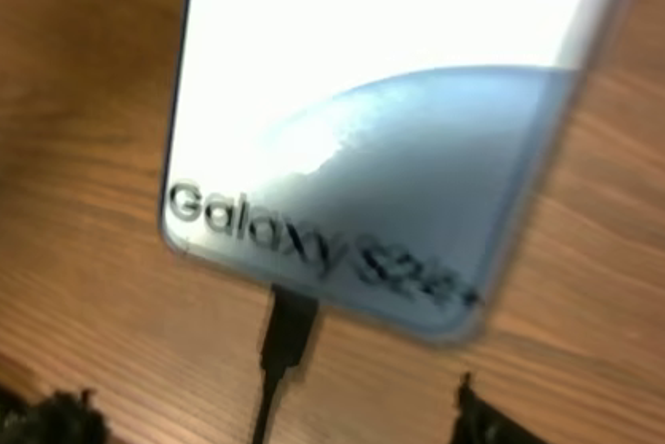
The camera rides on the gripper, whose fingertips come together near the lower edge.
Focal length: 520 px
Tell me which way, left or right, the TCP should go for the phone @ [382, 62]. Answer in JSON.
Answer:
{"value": "right"}
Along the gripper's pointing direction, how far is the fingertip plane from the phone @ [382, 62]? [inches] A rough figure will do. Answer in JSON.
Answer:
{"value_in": 1}
